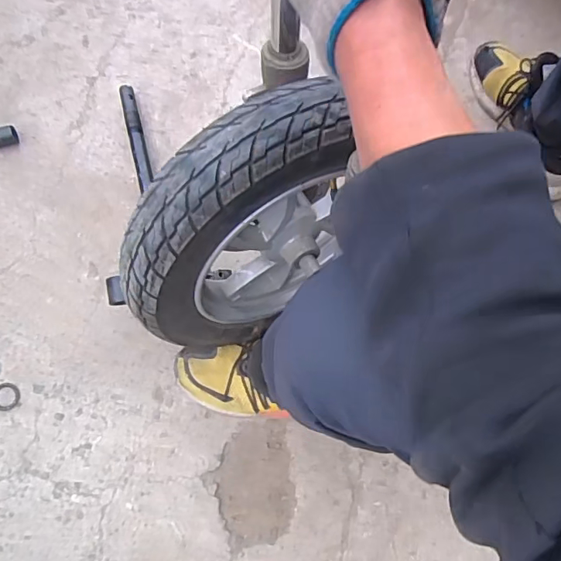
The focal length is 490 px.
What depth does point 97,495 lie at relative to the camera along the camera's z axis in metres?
0.688

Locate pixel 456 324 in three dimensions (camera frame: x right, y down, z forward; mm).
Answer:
(71, 18, 195)

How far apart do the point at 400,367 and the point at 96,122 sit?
78.1 centimetres

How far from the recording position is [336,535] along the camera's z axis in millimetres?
682

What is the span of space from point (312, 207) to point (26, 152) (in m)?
0.546

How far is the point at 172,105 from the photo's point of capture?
844mm

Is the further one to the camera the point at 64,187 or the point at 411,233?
the point at 64,187

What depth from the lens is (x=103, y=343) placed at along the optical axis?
74.8 centimetres

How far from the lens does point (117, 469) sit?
698 millimetres

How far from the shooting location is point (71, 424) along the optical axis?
71.2cm

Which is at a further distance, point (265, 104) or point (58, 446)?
point (58, 446)

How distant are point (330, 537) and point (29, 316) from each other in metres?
0.555

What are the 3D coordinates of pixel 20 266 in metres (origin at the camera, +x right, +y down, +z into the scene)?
(-0.410, -0.022, 0.776)

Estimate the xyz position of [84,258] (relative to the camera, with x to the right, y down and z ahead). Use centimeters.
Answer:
(-31.1, -3.4, 77.9)

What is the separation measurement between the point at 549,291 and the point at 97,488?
0.681 m

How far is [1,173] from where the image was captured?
81.0 centimetres

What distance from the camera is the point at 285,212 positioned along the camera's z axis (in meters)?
0.544

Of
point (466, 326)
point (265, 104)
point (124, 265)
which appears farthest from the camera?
point (124, 265)

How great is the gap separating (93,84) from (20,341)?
0.452m

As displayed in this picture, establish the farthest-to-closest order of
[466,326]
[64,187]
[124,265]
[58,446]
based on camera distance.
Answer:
[64,187]
[58,446]
[124,265]
[466,326]

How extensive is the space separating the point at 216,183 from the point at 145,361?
430mm

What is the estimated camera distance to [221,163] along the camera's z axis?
397 millimetres
